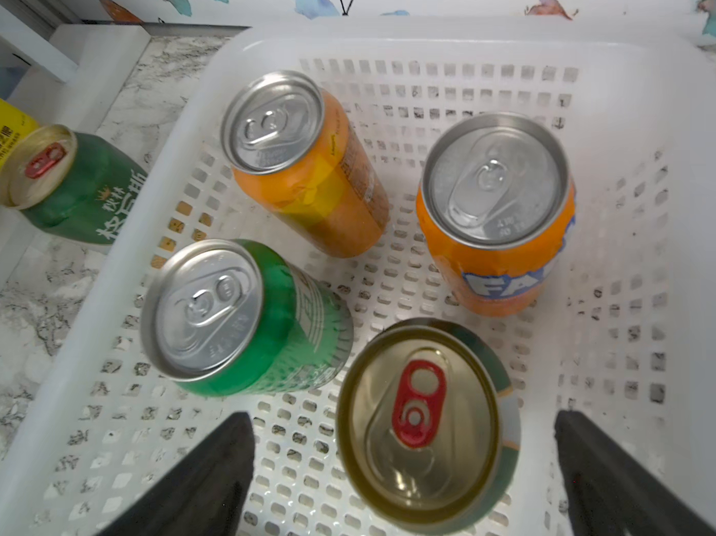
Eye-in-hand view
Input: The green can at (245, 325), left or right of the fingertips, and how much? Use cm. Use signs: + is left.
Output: 5.8
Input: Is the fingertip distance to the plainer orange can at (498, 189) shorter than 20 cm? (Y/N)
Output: Y
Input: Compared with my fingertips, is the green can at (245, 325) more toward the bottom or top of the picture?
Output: top
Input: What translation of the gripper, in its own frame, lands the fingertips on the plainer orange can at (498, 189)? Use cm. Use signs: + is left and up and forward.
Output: [-3.6, 4.7, 5.8]
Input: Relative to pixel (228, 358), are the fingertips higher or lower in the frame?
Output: lower
